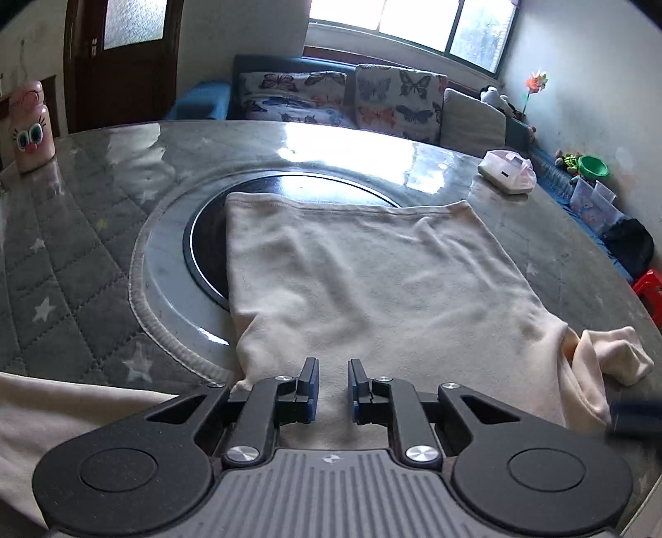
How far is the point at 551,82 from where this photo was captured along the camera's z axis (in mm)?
1700

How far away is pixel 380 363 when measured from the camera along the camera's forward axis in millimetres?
188

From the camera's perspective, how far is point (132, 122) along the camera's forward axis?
5.121 feet

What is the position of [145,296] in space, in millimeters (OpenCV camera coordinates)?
(-134, 4, 190)

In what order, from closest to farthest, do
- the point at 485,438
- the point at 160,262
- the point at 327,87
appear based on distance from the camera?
the point at 485,438 < the point at 160,262 < the point at 327,87

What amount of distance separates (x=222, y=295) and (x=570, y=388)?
275 millimetres

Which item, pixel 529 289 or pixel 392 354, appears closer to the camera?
pixel 392 354

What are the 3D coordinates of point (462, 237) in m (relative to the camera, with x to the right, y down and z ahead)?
(0.141, -0.058, 0.311)

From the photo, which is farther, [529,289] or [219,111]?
[219,111]

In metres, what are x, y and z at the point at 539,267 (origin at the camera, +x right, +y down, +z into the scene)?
(0.260, -0.030, 0.324)

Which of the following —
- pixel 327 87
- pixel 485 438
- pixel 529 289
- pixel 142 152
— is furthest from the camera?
pixel 327 87

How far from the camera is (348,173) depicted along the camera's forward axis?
38.3cm

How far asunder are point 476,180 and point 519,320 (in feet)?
1.154

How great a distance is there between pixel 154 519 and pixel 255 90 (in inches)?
70.83

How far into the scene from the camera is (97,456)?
0.047m

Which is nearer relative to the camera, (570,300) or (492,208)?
(570,300)

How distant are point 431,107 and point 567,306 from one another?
184.5 cm

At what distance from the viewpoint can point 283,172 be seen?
0.352 meters

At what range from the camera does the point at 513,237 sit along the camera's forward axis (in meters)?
0.360

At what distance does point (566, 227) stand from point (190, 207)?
62.8 cm

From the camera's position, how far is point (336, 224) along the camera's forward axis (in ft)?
0.950

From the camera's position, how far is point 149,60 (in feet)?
4.270

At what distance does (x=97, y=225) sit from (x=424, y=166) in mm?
467
